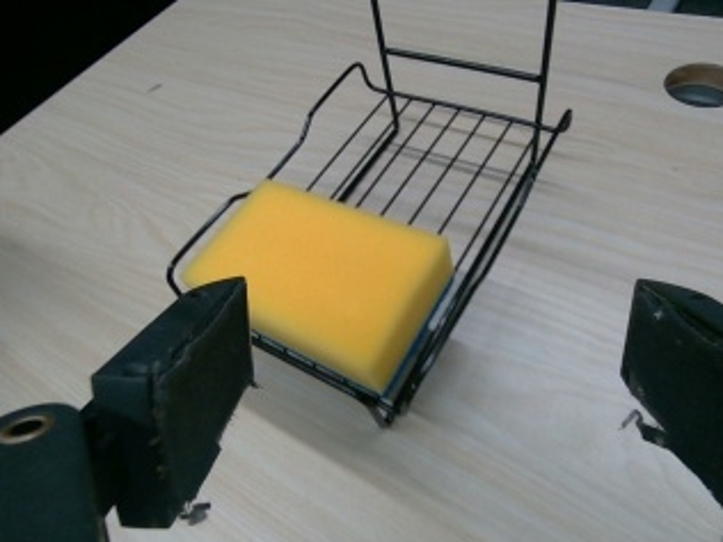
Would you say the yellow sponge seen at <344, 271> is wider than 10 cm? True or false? false
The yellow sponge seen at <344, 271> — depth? around 21.3 cm
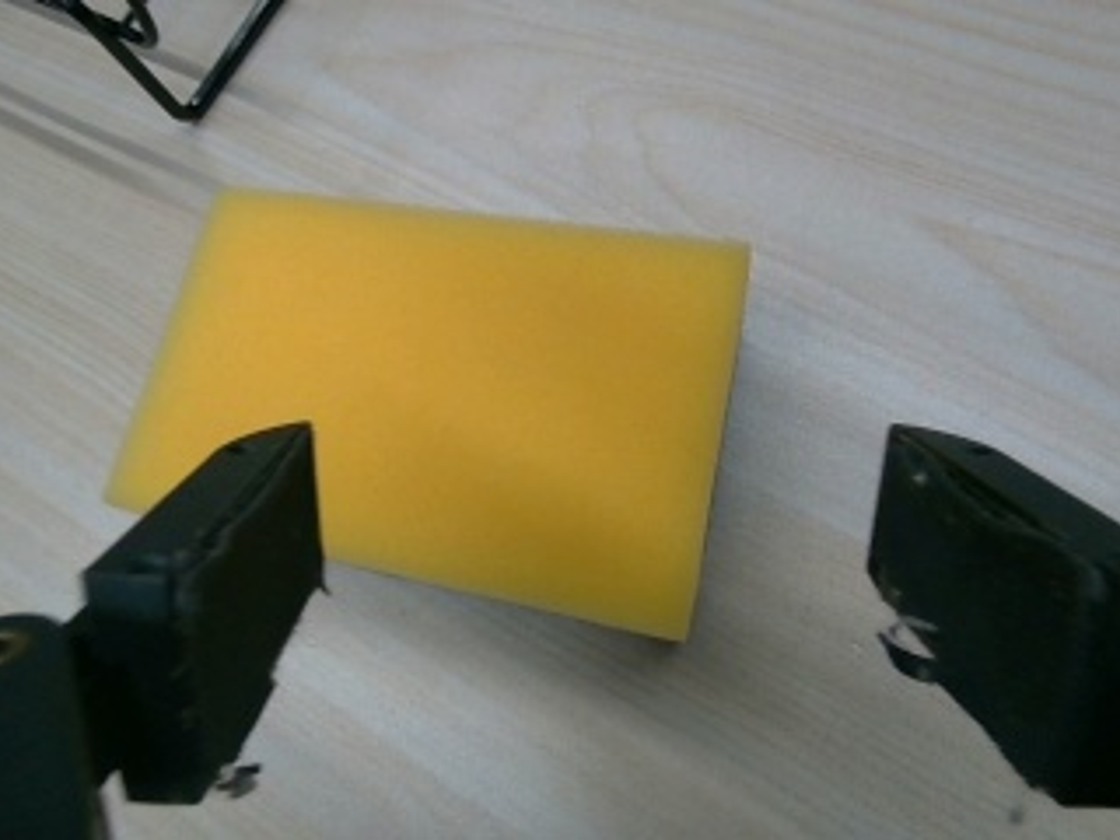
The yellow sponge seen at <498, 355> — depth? around 13.5 cm
